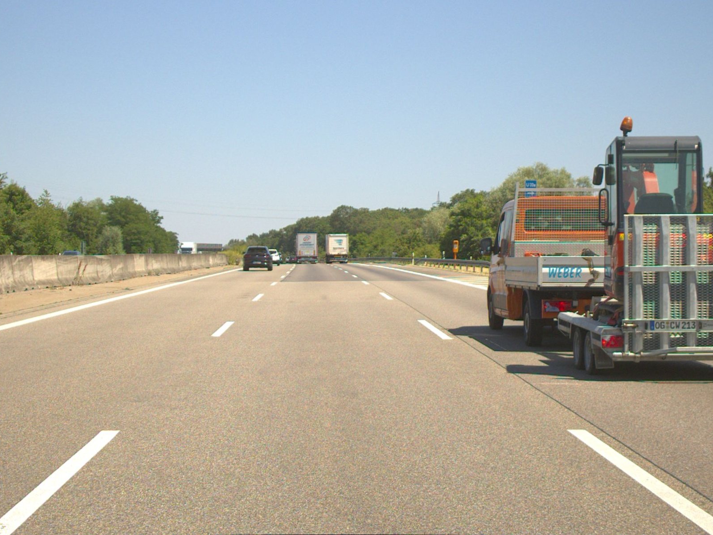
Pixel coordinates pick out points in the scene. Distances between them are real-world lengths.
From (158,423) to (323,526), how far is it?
15.9 feet

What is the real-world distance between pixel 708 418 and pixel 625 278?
21.8 ft

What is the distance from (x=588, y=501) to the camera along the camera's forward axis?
913 centimetres

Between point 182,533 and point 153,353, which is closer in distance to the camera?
point 182,533

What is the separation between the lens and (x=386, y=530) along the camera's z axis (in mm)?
8087

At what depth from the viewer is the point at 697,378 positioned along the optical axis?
57.4ft

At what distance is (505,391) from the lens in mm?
15880

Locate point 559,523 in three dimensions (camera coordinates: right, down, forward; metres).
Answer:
(1.11, 1.39, 8.35)

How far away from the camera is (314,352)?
21.1 metres

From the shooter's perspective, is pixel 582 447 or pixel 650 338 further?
pixel 650 338

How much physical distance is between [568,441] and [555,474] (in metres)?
1.68

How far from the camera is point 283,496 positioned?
30.4 ft

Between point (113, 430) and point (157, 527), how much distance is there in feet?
13.4

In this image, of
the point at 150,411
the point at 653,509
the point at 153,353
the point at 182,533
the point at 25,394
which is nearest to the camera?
the point at 182,533

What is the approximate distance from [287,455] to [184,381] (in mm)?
5833

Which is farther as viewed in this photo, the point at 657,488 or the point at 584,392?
the point at 584,392

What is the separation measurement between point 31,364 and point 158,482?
9.52 m

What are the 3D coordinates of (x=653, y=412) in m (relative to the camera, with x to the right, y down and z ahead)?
(2.67, 1.29, 13.77)

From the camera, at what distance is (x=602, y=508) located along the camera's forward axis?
29.1 ft

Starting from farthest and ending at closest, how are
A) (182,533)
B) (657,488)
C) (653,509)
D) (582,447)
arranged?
(582,447)
(657,488)
(653,509)
(182,533)

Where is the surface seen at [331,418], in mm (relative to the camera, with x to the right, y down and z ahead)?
(-221, 1305, 13255)

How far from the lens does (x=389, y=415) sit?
44.4ft

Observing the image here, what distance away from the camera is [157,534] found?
7930mm
